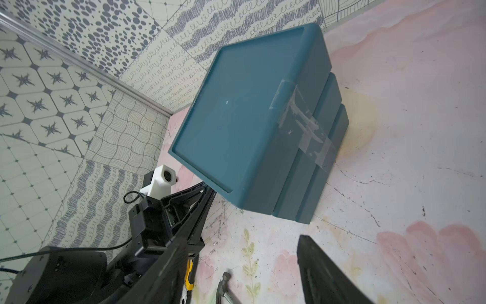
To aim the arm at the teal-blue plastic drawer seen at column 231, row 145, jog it 12 mm left and 3 mm up.
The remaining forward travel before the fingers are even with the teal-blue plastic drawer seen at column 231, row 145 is 120 mm.
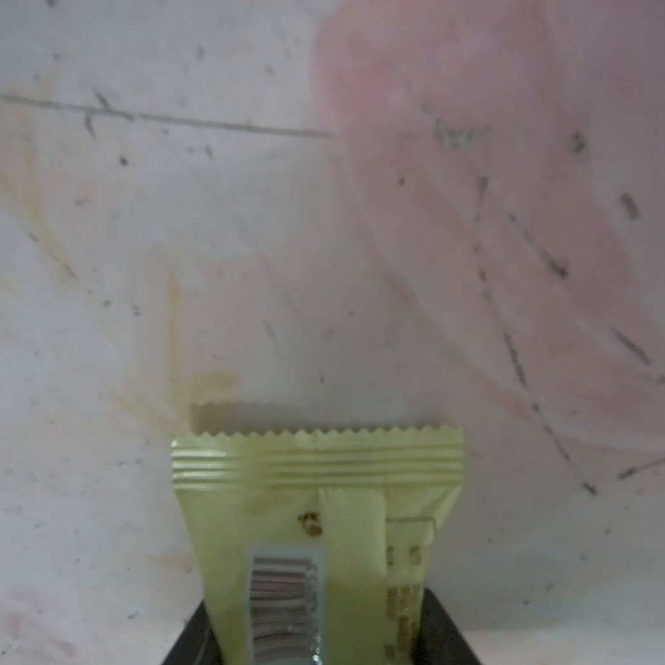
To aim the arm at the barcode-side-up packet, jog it 1 mm left and 37 mm up.
